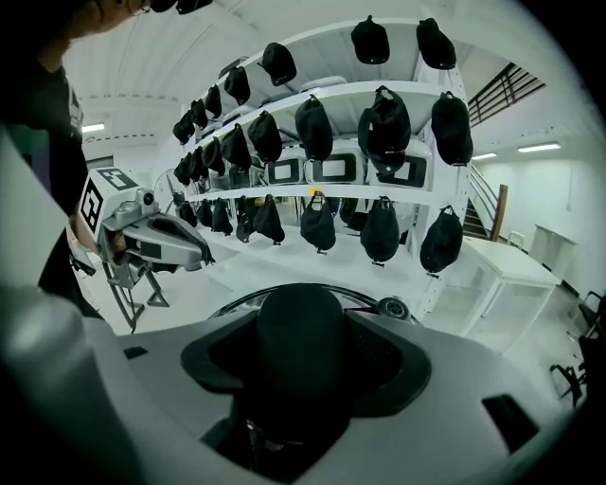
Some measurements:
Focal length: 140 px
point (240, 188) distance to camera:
1.00 m
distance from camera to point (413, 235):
0.89 m
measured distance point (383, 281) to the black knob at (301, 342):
0.68 m
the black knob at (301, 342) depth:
0.08 m
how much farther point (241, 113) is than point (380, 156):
0.38 m
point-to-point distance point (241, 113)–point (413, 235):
1.55 m
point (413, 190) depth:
0.42 m
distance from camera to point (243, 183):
0.97 m
